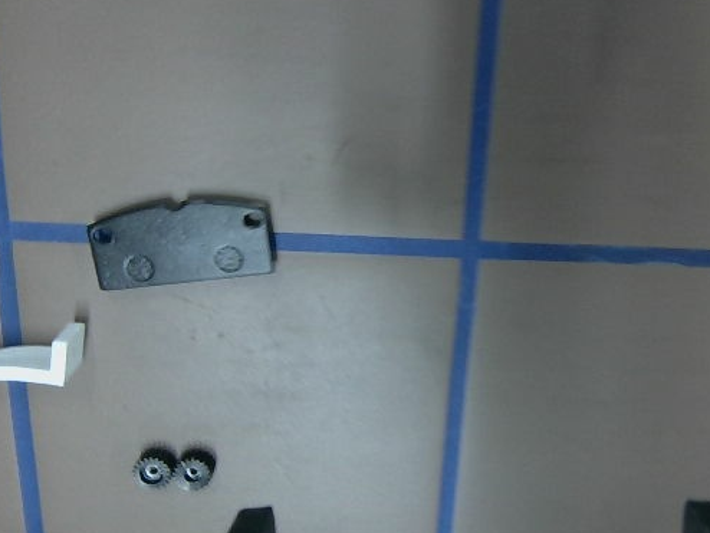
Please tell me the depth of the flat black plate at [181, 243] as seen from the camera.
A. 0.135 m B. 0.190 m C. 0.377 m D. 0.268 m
C.
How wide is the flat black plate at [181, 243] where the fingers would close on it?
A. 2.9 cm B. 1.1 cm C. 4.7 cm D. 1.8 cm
C.
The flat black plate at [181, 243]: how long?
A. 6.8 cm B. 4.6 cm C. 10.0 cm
C.
